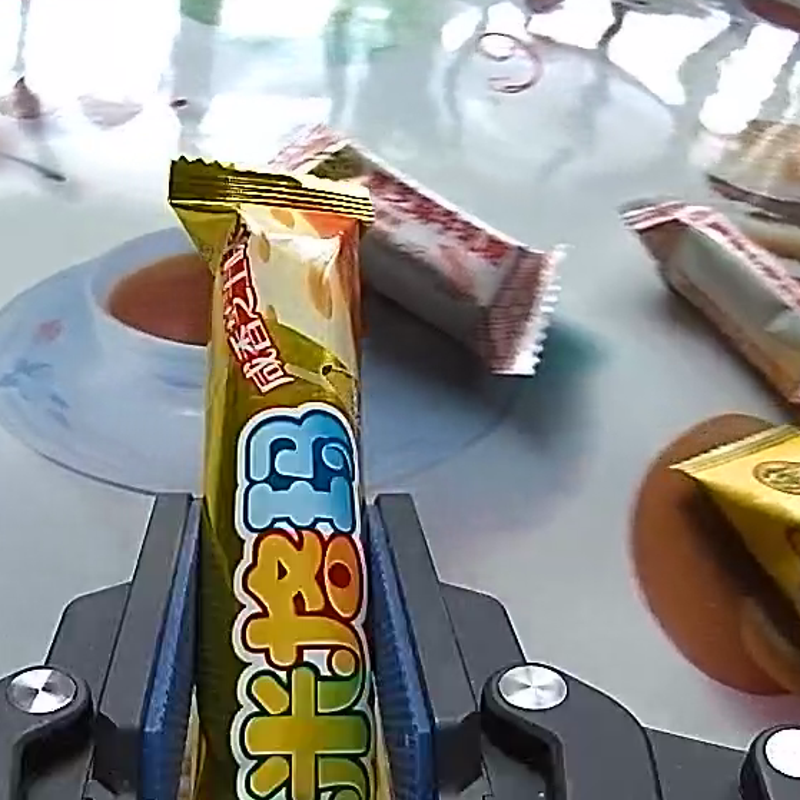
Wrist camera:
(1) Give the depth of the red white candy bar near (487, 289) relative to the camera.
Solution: Approximately 6.8 in
